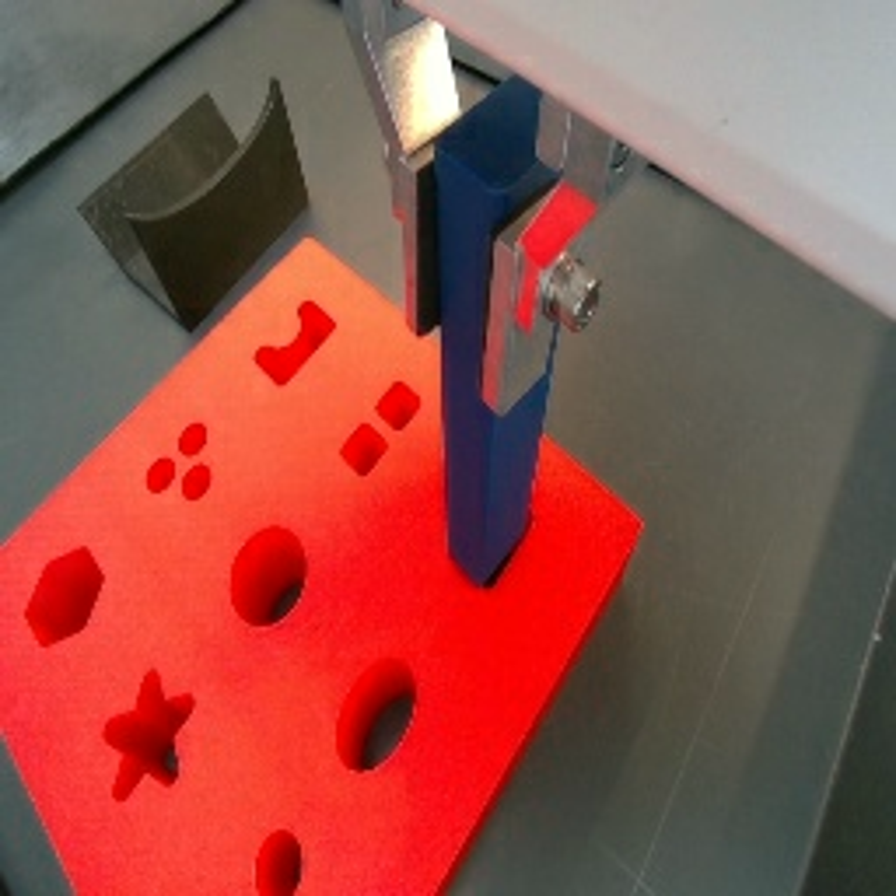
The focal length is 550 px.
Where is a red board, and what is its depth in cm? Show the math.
Pixel: (166, 715)
Opposite edges: (81, 468), (486, 813)
Apparent span = sqrt((486 - 81)**2 + (813 - 468)**2) = 532 px
True span ~ 23.1 cm
Distance = focal length * true span / apparent span = 550 * 23.1 / 532 = 23.9 cm
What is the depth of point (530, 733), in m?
0.221
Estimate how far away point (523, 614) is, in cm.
22.8
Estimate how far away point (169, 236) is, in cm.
33.8
